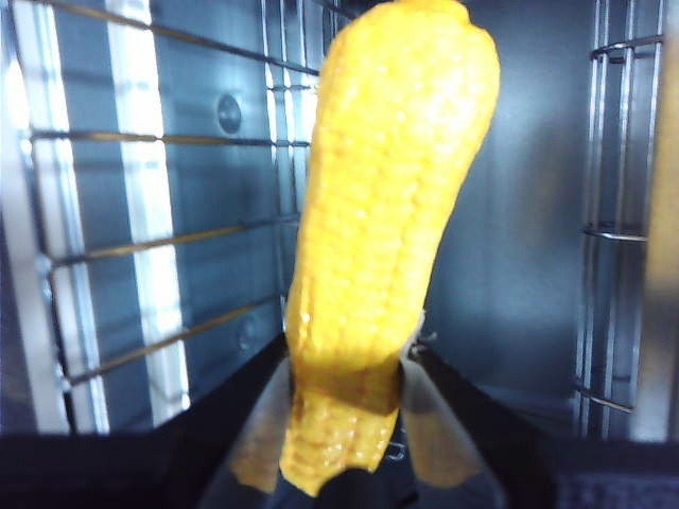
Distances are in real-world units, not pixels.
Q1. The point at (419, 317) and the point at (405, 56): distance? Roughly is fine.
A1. Roughly 2 inches

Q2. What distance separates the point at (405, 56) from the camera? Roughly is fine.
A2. Roughly 4 inches

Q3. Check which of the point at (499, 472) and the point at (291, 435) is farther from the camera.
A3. The point at (291, 435)

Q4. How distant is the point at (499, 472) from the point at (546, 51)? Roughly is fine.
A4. Roughly 10 inches

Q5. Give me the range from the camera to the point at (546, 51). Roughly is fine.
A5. Roughly 10 inches

